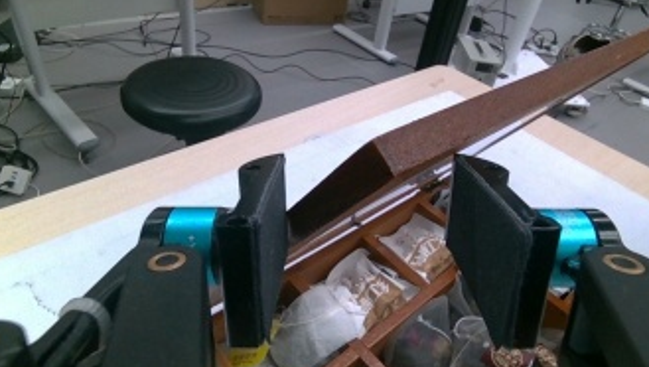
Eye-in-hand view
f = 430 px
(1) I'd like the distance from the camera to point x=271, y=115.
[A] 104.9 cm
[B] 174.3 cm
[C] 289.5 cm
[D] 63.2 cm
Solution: [B] 174.3 cm
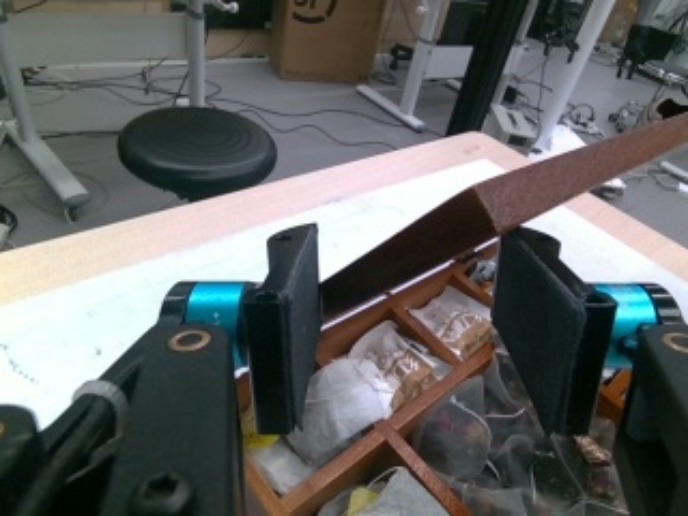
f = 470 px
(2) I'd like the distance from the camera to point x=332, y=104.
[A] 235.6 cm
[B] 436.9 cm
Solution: [A] 235.6 cm
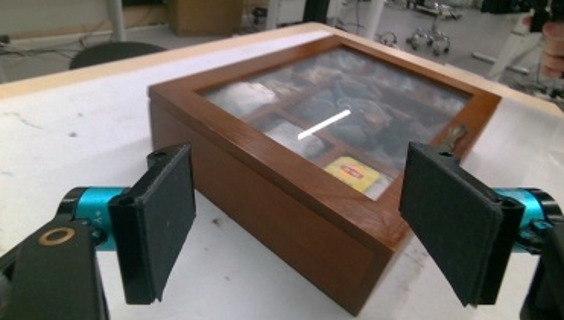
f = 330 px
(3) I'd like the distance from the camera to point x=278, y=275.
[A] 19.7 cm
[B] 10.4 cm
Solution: [A] 19.7 cm
